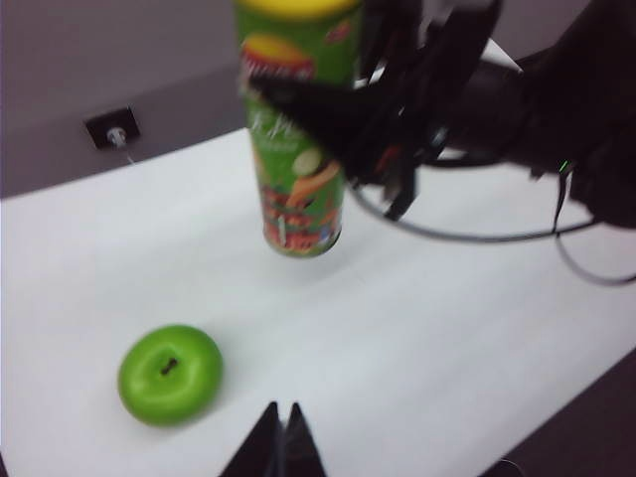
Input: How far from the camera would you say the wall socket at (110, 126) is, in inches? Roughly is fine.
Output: 35 inches.
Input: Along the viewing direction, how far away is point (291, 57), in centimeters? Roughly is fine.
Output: 23 centimeters.
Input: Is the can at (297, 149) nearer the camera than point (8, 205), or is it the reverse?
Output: The can at (297, 149).
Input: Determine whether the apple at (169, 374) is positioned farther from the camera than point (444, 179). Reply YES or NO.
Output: NO.
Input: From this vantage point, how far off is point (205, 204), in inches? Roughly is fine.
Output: 19 inches.
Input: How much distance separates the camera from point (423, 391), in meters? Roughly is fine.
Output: 0.43 meters.
